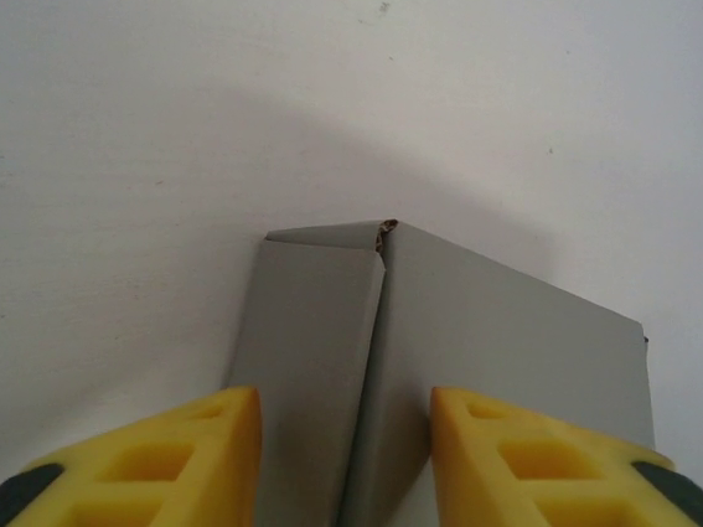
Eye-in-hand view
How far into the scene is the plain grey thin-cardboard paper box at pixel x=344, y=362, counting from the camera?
It's about 8.2 cm away.
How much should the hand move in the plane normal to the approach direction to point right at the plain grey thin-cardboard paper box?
Move 0.1 cm to the left and 1.6 cm up.
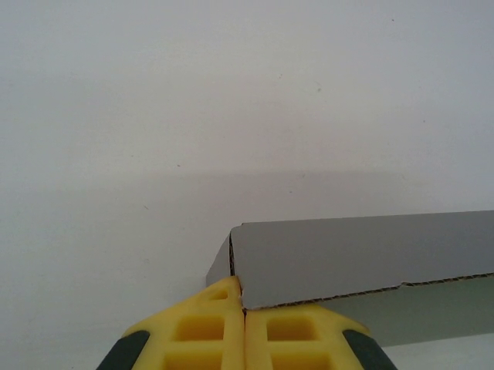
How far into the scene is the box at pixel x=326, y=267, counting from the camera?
It's about 9.5 cm away.
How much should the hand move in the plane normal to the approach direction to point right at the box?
Move 2.4 cm to the right and 0.7 cm up.
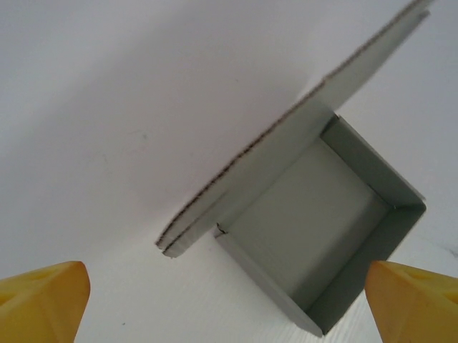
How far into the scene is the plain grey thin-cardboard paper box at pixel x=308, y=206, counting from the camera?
It's about 26.2 cm away.
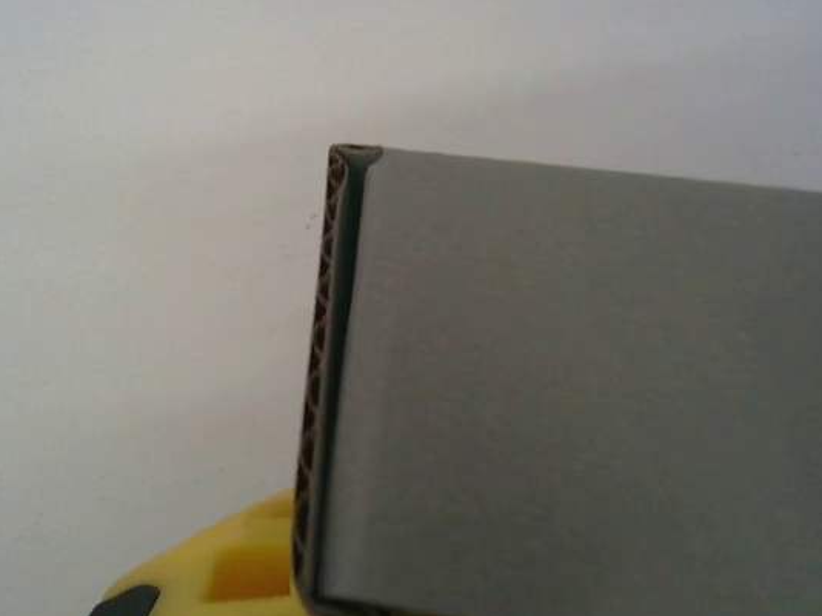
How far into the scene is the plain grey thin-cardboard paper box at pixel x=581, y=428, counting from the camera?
It's about 6.2 cm away.
